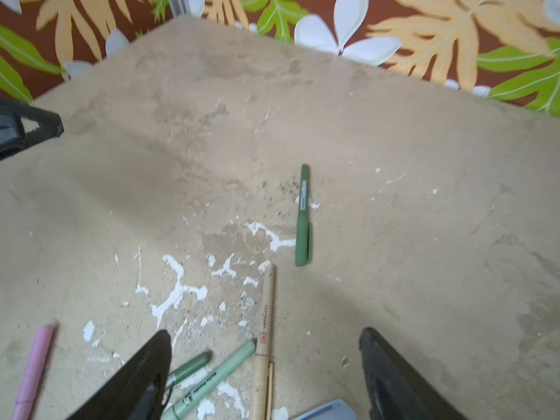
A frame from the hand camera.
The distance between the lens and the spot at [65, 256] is 27 cm.
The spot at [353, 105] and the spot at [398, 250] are 25 cm apart.
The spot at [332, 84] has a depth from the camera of 44 cm.
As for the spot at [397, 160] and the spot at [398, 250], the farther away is the spot at [397, 160].
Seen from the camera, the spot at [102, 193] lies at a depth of 32 cm.
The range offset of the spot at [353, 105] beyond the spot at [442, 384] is 19 cm.
